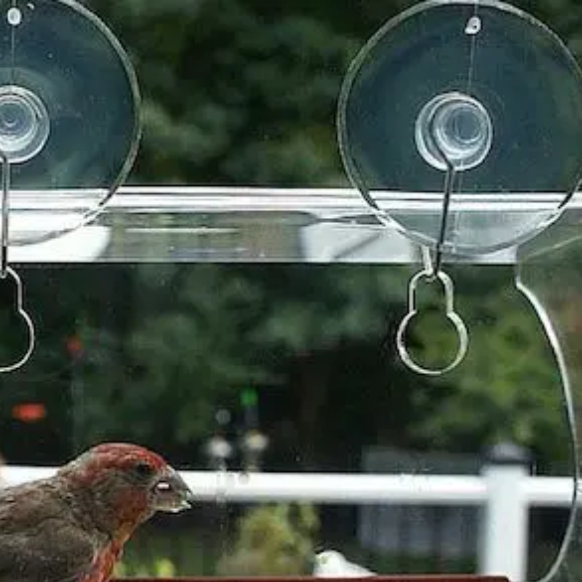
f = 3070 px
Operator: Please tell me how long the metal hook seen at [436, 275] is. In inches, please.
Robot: Approx. 2.4 inches.
